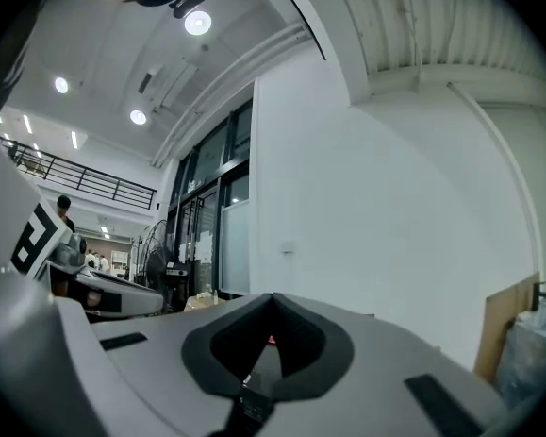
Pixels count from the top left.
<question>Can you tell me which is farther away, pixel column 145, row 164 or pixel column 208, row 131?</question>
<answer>Pixel column 145, row 164.</answer>
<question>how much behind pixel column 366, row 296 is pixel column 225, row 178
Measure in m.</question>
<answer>1.59 m.</answer>
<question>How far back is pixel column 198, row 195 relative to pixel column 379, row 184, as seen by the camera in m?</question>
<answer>1.86 m.</answer>
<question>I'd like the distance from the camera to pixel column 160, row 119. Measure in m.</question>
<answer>3.13 m.</answer>
